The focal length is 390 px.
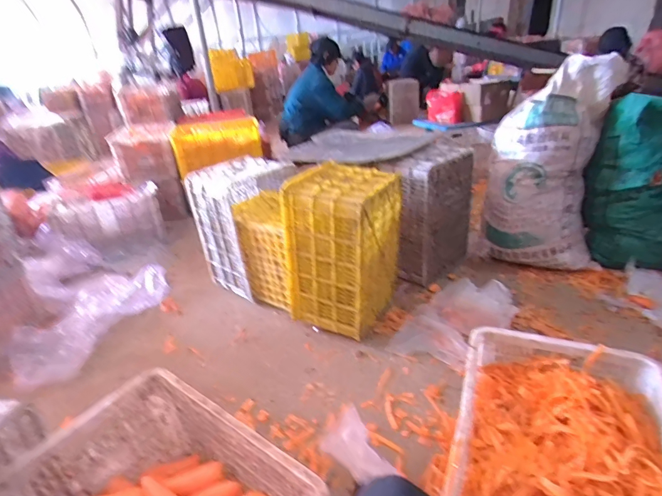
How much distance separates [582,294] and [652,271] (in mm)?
273

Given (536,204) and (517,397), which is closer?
(517,397)

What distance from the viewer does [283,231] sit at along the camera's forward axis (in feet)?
4.20

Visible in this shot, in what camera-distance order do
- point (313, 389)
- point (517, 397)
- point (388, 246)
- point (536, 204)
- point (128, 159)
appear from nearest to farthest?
point (517, 397) → point (313, 389) → point (388, 246) → point (536, 204) → point (128, 159)

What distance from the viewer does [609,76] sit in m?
1.30

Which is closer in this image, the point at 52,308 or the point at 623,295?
the point at 623,295

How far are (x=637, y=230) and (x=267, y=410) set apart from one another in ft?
4.74

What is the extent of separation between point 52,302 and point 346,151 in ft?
4.38

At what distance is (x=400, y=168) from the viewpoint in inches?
57.14

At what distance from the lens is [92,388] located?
1.26 metres

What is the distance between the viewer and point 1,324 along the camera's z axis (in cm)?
142.1

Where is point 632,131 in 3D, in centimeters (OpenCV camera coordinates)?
(103.4, -39.9, 134.4)

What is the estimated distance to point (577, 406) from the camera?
0.74m

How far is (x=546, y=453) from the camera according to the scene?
0.69 m

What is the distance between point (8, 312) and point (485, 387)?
64.29 inches

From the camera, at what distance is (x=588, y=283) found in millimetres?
1475

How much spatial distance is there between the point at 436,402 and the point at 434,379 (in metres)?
0.08

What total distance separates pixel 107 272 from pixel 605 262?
7.171 feet

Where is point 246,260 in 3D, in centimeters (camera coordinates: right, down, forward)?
(-31.9, 4.6, 147.0)

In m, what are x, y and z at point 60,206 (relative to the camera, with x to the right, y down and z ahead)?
(-1.438, -0.218, 2.081)

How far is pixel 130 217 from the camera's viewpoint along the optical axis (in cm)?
200.0

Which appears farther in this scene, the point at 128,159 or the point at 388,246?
the point at 128,159

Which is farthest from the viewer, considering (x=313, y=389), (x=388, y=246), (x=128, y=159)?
(x=128, y=159)
